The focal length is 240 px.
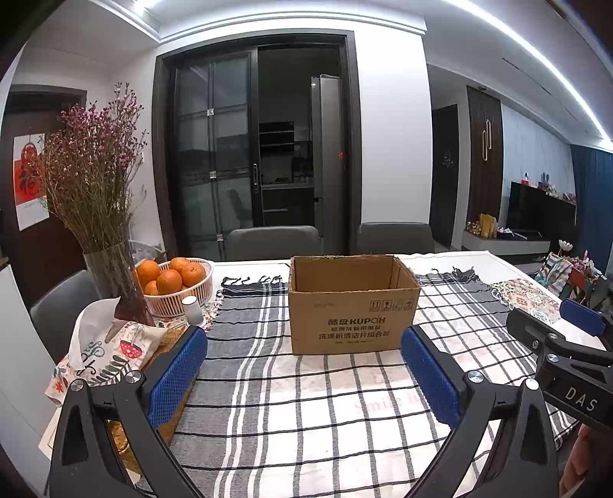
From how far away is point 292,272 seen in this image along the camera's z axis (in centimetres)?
45.0

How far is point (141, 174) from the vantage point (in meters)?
1.461

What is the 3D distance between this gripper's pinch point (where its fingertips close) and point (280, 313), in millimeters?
461

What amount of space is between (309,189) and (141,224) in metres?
2.503

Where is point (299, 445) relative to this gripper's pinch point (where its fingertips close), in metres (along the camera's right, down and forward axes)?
(-0.007, 0.230, 0.131)

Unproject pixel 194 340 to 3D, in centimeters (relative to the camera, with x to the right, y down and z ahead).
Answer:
(-5.3, 3.9, 10.0)

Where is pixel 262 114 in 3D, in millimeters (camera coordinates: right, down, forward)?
(-639, -2263, 3119)

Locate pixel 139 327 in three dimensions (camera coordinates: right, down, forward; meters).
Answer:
(-0.253, 0.103, 0.287)

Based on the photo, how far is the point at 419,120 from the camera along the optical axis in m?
1.398

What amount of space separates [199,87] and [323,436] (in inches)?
82.71

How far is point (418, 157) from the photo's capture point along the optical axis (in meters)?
1.514

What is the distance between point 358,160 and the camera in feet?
5.009

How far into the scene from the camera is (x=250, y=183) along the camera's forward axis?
1670 millimetres

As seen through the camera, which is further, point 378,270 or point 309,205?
point 309,205

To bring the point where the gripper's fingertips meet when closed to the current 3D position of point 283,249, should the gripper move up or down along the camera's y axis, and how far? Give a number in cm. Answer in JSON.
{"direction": "up", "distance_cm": 7.7}

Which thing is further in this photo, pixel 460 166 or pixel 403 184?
pixel 460 166

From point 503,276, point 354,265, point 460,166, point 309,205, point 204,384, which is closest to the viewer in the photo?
point 204,384

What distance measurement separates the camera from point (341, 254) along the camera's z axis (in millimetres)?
2045

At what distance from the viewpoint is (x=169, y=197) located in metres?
1.655

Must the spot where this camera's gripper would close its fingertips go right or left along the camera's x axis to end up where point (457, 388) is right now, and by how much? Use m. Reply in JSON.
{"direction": "right", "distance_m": 0.054}

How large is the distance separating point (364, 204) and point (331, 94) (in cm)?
94.4

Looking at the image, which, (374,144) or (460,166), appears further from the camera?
(460,166)

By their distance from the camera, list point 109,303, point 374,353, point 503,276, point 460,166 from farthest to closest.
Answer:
point 460,166 → point 503,276 → point 374,353 → point 109,303

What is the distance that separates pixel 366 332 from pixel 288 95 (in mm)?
3726

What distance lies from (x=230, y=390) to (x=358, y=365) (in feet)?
0.788

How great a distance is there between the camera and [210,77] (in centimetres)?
131.1

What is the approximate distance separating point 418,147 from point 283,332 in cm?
168.0
